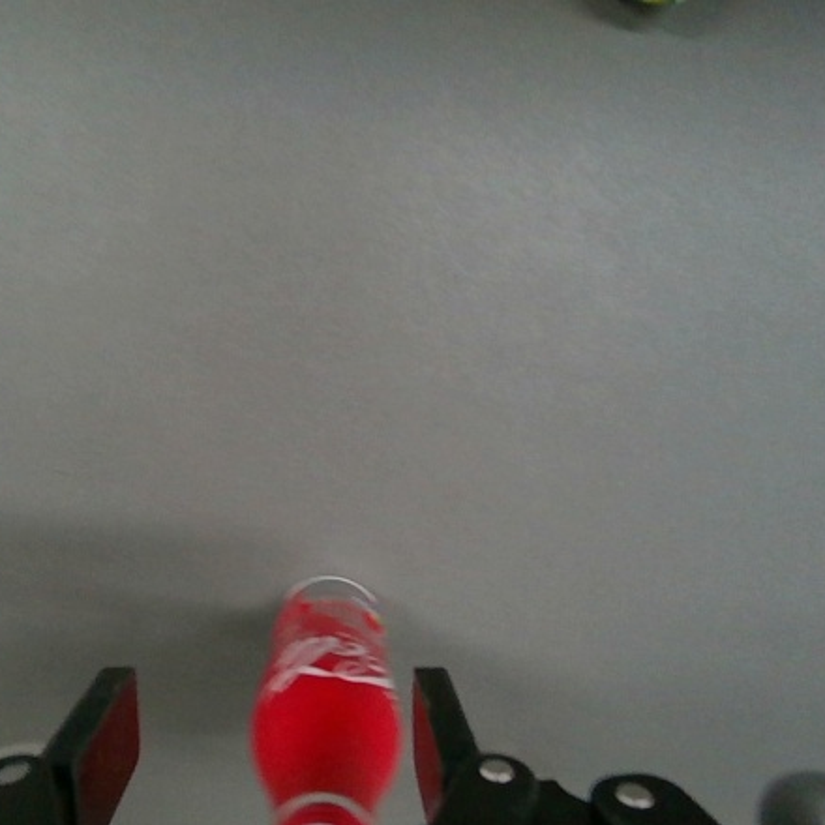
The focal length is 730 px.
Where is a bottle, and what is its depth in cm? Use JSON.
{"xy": [325, 720], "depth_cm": 21.5}
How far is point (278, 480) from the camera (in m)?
0.349
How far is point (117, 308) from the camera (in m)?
0.342
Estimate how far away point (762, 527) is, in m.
0.348
